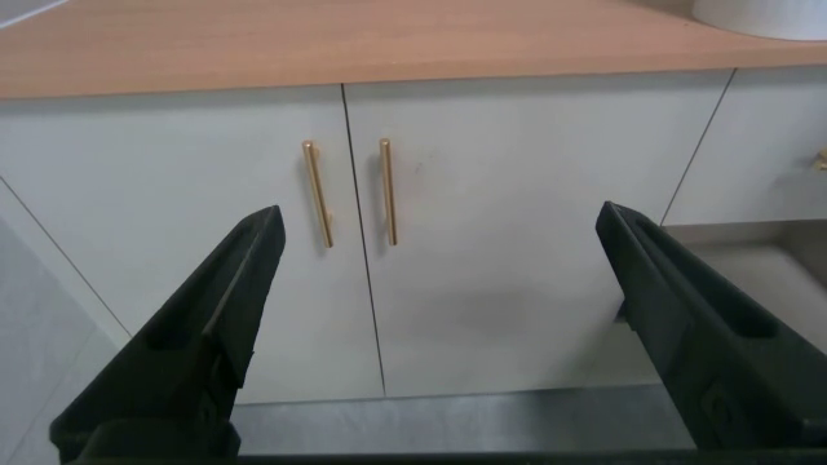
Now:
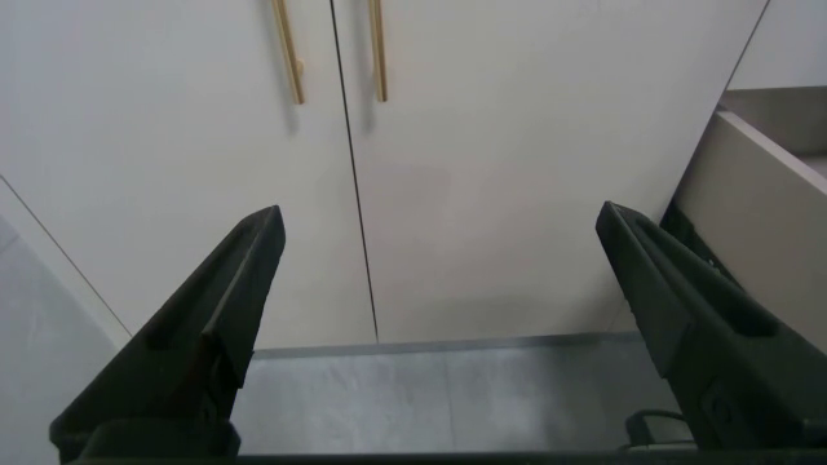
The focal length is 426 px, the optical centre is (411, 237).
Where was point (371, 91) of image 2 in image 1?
[384, 232]
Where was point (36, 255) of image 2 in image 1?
[110, 340]
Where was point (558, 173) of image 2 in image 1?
[534, 279]
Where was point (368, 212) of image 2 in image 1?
[380, 307]
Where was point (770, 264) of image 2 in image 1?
hidden
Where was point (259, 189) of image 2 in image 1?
[292, 294]
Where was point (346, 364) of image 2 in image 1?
[357, 409]
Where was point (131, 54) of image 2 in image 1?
[201, 214]
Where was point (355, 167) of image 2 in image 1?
[370, 278]
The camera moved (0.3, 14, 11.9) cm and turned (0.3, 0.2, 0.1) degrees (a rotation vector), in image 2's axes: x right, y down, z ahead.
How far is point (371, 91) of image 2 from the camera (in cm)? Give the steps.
In image 1: (384, 232)
Lens distortion: small
Without the rotation = (384, 232) rotated by (-0.3, -0.2, -0.1) degrees = (383, 234)
Shift in y = 234 - 91 = 143 px
Pixels from centre = 234 - 237 = -3 px
Depth = (focal length * move down - pixels from centre * move ahead) / shift = (426 * 14 - (-3) * 11.9) / 143 = (5964 - (-35.7)) / 143 = 5999.7 / 143 = 42.0 cm
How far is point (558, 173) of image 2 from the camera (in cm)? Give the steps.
In image 1: (534, 279)
Lens distortion: small
Without the rotation = (534, 279) rotated by (-0.3, -0.2, -0.1) degrees = (533, 281)
Shift in y = 281 - 173 = 108 px
Pixels from centre = 281 - 237 = 44 px
Depth = (focal length * move down - pixels from centre * move ahead) / shift = (426 * 14 - 44 * 11.9) / 108 = (5964 - 523.6) / 108 = 5440.4 / 108 = 50.4 cm
